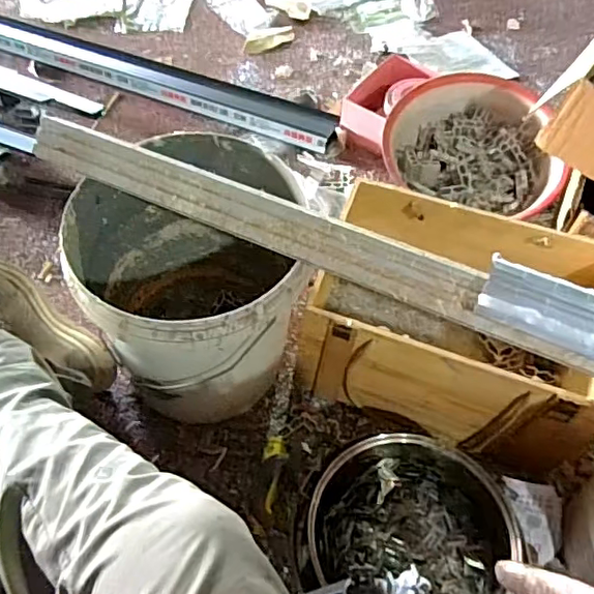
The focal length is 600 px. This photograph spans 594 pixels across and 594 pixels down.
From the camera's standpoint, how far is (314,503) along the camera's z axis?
742 mm

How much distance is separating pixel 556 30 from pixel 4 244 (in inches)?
55.59

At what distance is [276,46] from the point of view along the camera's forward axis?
1481 millimetres

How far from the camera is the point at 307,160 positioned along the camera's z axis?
1193 mm

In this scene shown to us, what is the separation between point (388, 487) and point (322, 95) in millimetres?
892

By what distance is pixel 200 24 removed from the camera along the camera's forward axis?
4.995ft

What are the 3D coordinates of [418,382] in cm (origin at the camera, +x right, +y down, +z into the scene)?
(15.4, 10.9, 78.8)

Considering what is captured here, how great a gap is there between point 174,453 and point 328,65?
99.8 centimetres

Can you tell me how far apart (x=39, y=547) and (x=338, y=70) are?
4.003ft

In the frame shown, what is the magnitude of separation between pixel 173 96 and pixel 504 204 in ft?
2.410

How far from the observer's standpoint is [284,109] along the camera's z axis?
4.222 feet

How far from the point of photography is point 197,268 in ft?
3.132

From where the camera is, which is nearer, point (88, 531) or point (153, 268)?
point (88, 531)

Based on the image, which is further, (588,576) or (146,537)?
(588,576)

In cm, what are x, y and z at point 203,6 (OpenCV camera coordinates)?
(-25.6, -79.1, 157.5)

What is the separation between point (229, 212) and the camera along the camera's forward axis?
0.654 m

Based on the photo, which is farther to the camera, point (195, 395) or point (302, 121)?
point (302, 121)

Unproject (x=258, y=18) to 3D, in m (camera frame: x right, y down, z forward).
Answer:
(-0.104, -0.736, 1.539)

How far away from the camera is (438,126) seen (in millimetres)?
1093

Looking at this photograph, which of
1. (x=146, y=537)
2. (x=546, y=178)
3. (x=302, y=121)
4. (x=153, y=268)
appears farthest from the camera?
(x=302, y=121)

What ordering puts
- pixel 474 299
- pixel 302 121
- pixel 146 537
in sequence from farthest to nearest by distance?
pixel 302 121, pixel 474 299, pixel 146 537

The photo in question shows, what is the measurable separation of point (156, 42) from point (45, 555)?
1.303 metres

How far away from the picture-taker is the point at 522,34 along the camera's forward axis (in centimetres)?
153.7
